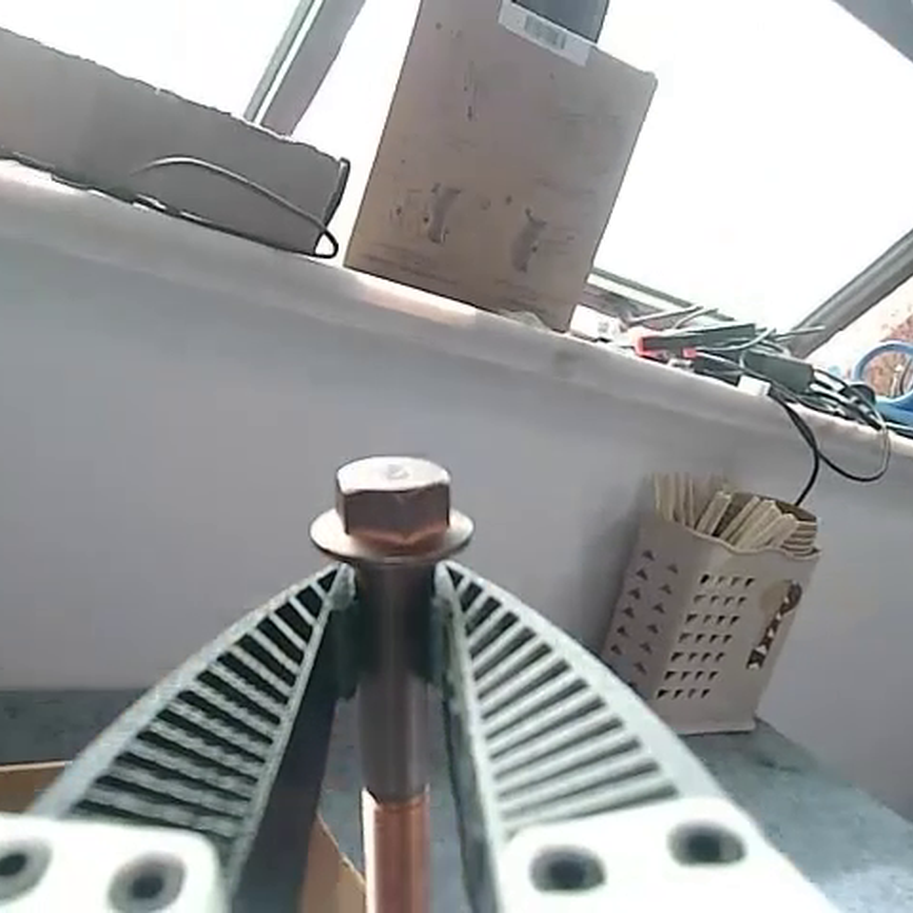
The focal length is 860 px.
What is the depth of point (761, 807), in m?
0.58
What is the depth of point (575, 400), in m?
0.59
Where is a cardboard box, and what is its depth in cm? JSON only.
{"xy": [510, 132], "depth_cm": 53.5}
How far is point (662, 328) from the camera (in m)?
0.68
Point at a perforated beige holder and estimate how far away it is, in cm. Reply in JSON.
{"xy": [706, 609], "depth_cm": 61.7}
